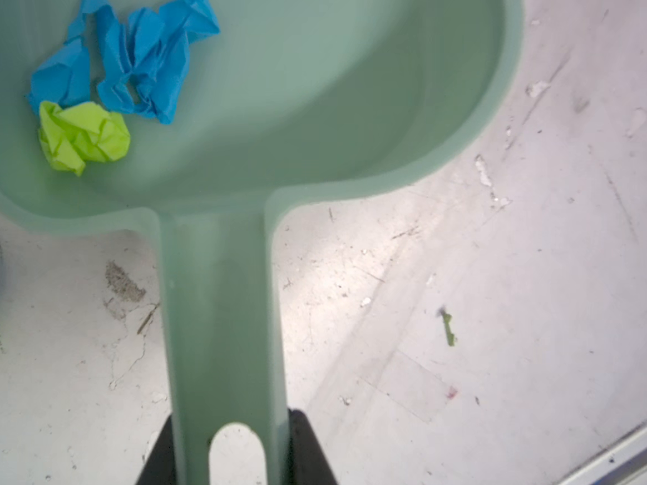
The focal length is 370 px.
Q1. What's the depth of the surface at 275,365 in this frame?
(A) 77 mm (B) 139 mm (C) 458 mm (D) 253 mm
A1. (A)

Q2. Guess how far the surface at 636,460 is from the lens.
(A) 405 mm (B) 213 mm
A2. (B)

Q3. Can you see whether the surface at 533,38 or the surface at 365,464 is farther from the camera?
(A) the surface at 533,38 (B) the surface at 365,464
A3. (B)

Q4. Estimate the distance between the camera and the surface at 70,362.
(A) 142 mm (B) 290 mm
A4. (A)

